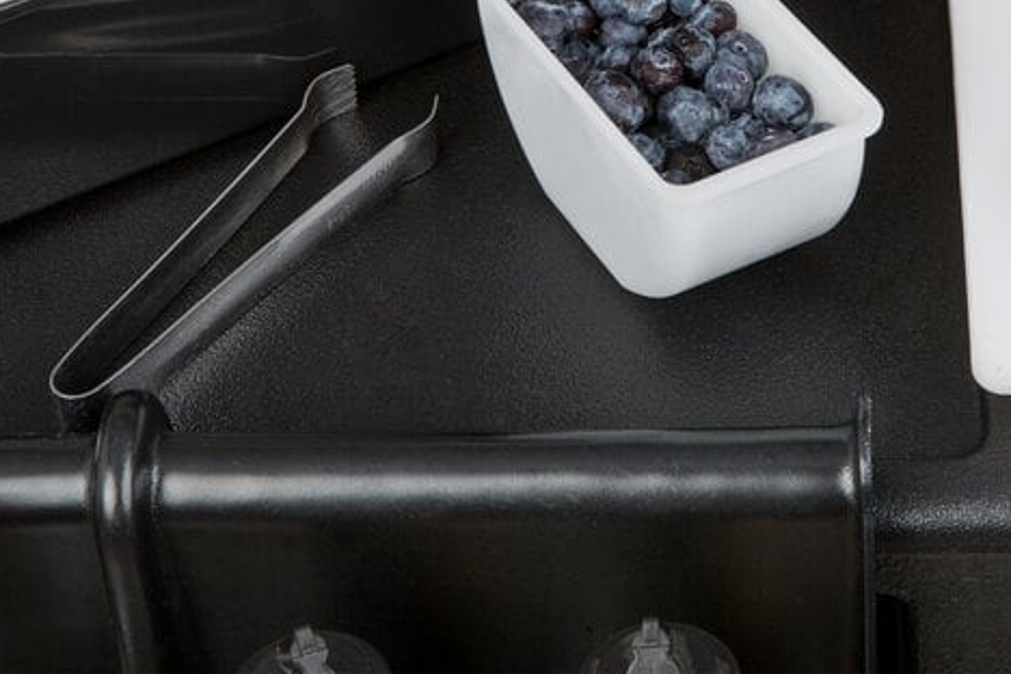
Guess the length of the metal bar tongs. 14.3 cm
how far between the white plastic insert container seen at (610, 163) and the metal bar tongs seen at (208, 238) 12.8 cm
